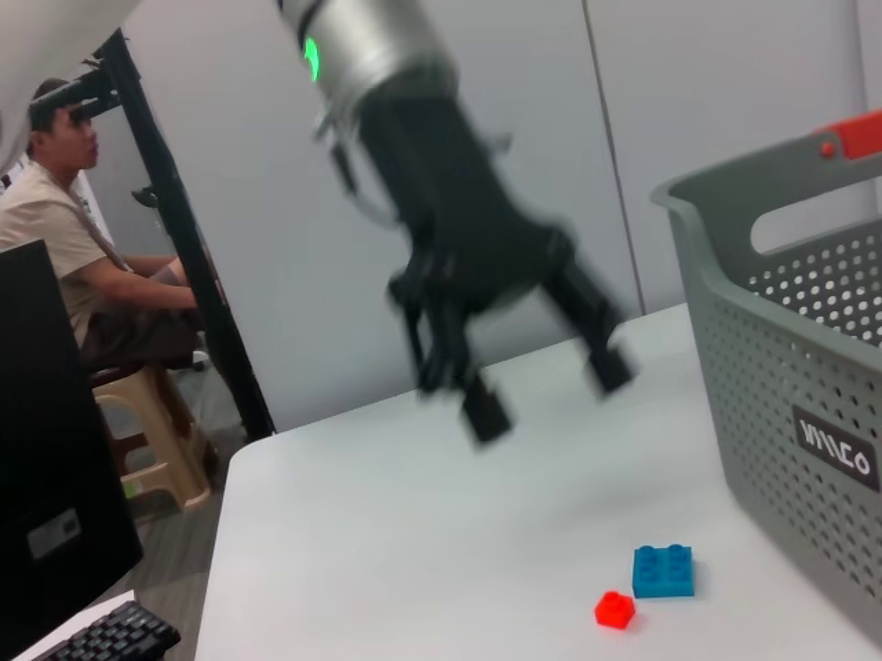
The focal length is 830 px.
If someone at the camera is told to take the leftmost of the two, which do they pick, the blue block @ (663, 570) or the black monitor? Answer: the black monitor
Suppose someone pokes the black monitor so it slides left in the picture; does it go toward the centre or away from the centre of the frame? Answer: away from the centre
If a ripple spread out evenly in all directions from the camera, which object would it pass second, the blue block @ (663, 570) or the black monitor? Answer: the black monitor
